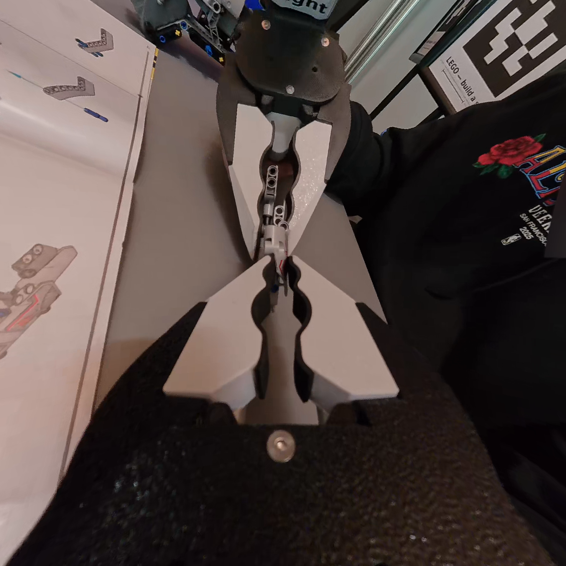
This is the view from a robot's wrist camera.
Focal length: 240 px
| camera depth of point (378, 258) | 33.4 cm |
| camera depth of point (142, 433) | 5.5 cm |
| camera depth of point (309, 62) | 16.0 cm |
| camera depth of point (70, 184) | 12.1 cm |
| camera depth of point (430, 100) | 224.5 cm |
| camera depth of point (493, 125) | 29.5 cm |
